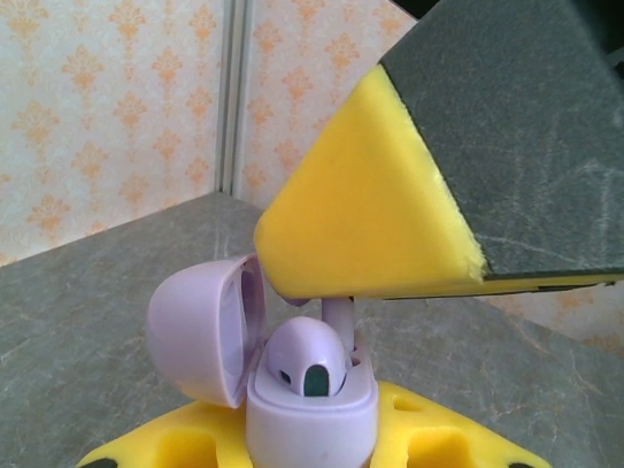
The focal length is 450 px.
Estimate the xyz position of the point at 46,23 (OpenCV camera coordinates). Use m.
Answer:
(-0.315, -0.249, 0.531)

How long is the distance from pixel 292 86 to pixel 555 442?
0.622 meters

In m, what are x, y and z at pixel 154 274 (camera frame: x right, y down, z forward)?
(-0.206, 0.053, 0.585)

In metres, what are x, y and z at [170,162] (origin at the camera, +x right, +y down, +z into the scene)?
(-0.242, -0.122, 0.773)

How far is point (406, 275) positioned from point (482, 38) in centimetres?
3.6

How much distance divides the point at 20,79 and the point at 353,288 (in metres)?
0.604

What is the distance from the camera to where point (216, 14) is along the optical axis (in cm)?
74.6

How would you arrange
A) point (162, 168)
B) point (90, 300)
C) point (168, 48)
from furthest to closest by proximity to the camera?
1. point (162, 168)
2. point (168, 48)
3. point (90, 300)

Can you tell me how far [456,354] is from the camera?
534 millimetres

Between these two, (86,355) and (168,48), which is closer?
(86,355)

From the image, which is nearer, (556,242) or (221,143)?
(556,242)

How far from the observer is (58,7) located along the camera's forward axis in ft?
1.755

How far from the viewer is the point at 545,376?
52.2cm

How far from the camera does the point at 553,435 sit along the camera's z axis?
0.444 meters

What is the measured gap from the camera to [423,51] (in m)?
0.067

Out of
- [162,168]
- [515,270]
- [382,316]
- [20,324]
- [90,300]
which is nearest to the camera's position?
[515,270]

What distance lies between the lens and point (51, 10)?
1.739 feet

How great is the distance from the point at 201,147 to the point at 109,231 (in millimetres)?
245

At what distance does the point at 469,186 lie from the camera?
0.209ft

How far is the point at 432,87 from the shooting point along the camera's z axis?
0.216 feet

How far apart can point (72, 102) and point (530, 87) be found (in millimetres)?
646

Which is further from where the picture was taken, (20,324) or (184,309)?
(20,324)

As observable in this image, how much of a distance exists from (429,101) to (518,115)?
13 mm
